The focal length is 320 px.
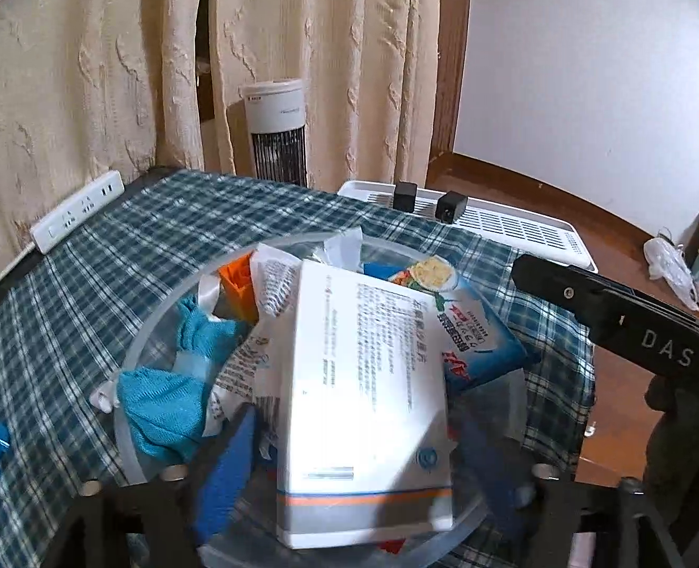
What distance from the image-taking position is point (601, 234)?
190.3 cm

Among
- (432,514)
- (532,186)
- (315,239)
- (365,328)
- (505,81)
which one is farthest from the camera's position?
(532,186)

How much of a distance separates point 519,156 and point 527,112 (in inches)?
14.25

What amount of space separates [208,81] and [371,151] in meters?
0.618

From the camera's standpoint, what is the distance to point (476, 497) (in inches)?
4.03

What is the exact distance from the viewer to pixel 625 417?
835 mm

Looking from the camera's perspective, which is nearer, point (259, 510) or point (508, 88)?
point (259, 510)

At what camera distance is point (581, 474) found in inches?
28.11

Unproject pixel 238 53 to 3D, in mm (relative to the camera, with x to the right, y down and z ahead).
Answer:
(-234, -489, 527)

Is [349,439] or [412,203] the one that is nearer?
[349,439]

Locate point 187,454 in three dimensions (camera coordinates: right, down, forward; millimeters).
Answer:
(-77, 77, 123)

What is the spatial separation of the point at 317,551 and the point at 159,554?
104mm

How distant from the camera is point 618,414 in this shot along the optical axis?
849mm

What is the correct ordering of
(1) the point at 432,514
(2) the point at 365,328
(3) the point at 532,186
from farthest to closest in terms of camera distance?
1. (3) the point at 532,186
2. (2) the point at 365,328
3. (1) the point at 432,514

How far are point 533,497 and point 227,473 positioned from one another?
8.2cm

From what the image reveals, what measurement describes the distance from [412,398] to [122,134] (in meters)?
0.600

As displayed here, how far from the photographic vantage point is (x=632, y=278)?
1.526 metres

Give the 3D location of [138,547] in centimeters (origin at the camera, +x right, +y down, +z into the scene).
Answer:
(-11.6, 13.3, 10.0)

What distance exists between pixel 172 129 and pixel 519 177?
2.442m

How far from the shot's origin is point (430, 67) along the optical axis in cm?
101.3

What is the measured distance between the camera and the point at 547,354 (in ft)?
0.627

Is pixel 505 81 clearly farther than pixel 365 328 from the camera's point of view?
Yes

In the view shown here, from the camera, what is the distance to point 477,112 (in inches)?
81.04
